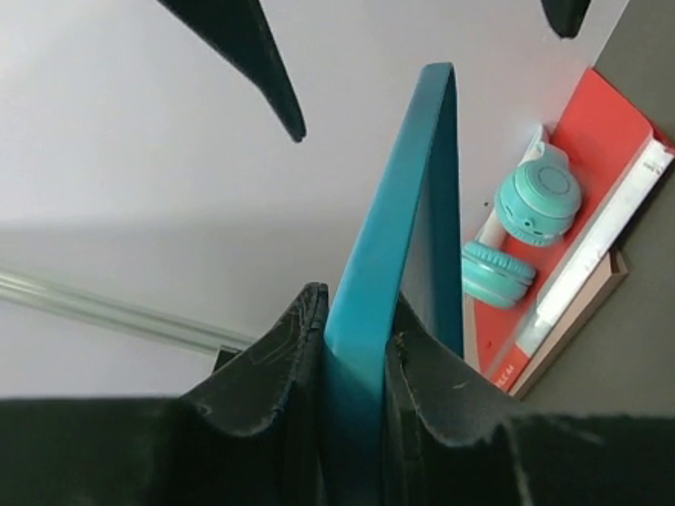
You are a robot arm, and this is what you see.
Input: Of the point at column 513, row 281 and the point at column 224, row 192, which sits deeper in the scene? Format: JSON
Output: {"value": "point at column 224, row 192"}
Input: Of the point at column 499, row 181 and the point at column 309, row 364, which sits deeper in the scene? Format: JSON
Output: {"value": "point at column 499, row 181"}
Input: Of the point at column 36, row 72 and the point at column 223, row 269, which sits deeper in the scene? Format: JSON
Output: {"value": "point at column 223, row 269"}
